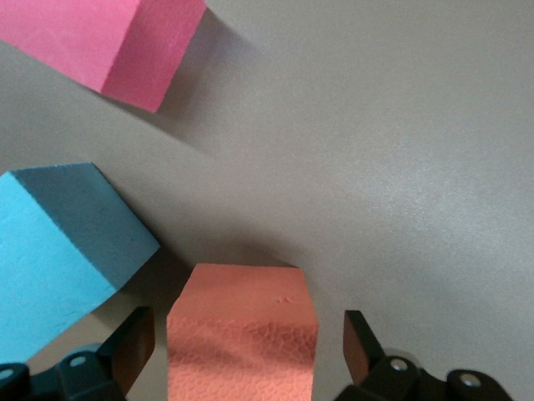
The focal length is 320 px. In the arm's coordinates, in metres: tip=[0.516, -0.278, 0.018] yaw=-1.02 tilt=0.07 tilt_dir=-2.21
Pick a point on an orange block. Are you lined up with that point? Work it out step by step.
Orange block: at (243, 335)
Going straight down, the gripper lands at: (249, 326)
Gap right in the picture ≈ 0.000 m
Gap up in the picture ≈ 0.017 m, after correcting for the viewing angle (in raw pixels, the point is below the landing spot)
Picture right, in the arm's axes = (cos(yaw), sin(yaw)) = (cos(-1.02), sin(-1.02)) = (0.523, -0.852)
Picture up, in the arm's axes = (-sin(yaw), cos(yaw)) = (0.852, 0.523)
Move = gap right × picture right + gap up × picture up = 0.000 × (0.523, -0.852) + 0.017 × (0.852, 0.523) = (0.014, 0.009) m
New position = tip + move = (0.516, -0.278) + (0.014, 0.009) = (0.530, -0.269) m
Length of the move = √(0.014² + 0.009²) = 0.017 m
Lined up (within 0.02 m)? 0.017 < 0.02, so yes
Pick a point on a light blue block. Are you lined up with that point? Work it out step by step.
Light blue block: at (62, 251)
Going straight down, the gripper lands at: (249, 326)
Gap right in the picture ≈ -0.068 m
Gap up in the picture ≈ 0.052 m
Picture right, in the arm's axes = (cos(yaw), sin(yaw)) = (cos(-1.02), sin(-1.02)) = (0.523, -0.852)
Picture up, in the arm's axes = (-sin(yaw), cos(yaw)) = (0.852, 0.523)
Move = gap right × picture right + gap up × picture up = -0.068 × (0.523, -0.852) + 0.052 × (0.852, 0.523) = (0.009, 0.085) m
New position = tip + move = (0.516, -0.278) + (0.009, 0.085) = (0.525, -0.193) m
Length of the move = √(0.009² + 0.085²) = 0.085 m
Lined up (within 0.02 m)? 0.085 ≥ 0.02, so no
